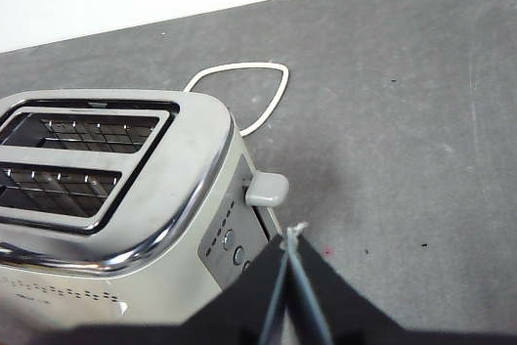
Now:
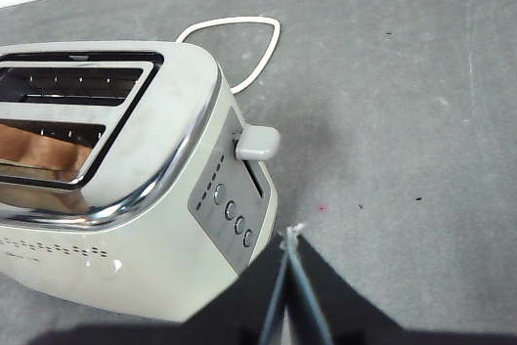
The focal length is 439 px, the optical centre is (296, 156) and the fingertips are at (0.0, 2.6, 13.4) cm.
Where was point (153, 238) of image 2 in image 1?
[164, 285]
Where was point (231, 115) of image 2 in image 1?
[241, 163]
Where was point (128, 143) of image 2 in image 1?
[144, 190]
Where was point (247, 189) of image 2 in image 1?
[256, 234]
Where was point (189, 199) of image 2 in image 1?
[199, 245]
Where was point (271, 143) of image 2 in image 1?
[280, 190]
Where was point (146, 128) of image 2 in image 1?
[161, 175]
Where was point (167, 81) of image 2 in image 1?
[183, 130]
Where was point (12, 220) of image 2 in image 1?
[26, 264]
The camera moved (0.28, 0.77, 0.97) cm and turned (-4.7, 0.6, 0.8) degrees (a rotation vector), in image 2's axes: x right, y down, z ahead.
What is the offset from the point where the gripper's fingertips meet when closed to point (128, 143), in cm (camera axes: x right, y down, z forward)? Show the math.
In image 1: (144, 190)
Lens distortion: small, but the shift is too small to rely on once the turn is undone
Estimated depth ≈ 26.0 cm
Right of the camera = (x − centre x) × depth ÷ focal length = (128 − 296) × 26.0 ÷ 439 = -9.9 cm
Down from the camera = (y − centre y) × depth ÷ focal length = (143 − 156) × 26.0 ÷ 439 = -0.8 cm
Offset = (right, down, depth) − fingertips = (-9.9, -0.8, 26.0) − (0.0, 2.6, 13.4) = (-9.9, -3.4, 12.6) cm
Would closing now pinch that exact spot? no
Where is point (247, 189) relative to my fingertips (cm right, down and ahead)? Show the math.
In image 1: (256, 234)
Lens distortion: small
With the camera's turn undone = (256, 234) rotated by (4.7, -0.6, -0.8) degrees = (253, 198)
Shift in y = 198 − 189 = 9 px, too small to triangulate
Estimated depth ≈ 33.3 cm
Right of the camera = (x − centre x) × depth ÷ focal length = (247 − 296) × 33.3 ÷ 439 = -3.7 cm
Down from the camera = (y − centre y) × depth ÷ focal length = (189 − 156) × 33.3 ÷ 439 = 2.5 cm
Offset = (right, down, depth) − fingertips = (-3.7, 2.5, 33.3) − (0.0, 2.6, 13.4) = (-3.7, -0.1, 19.9) cm
Would closing now pinch that exact spot? no
